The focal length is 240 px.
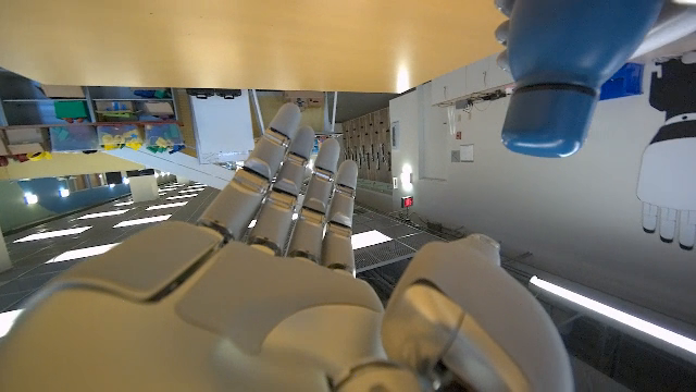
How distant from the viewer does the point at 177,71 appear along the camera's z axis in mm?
1130
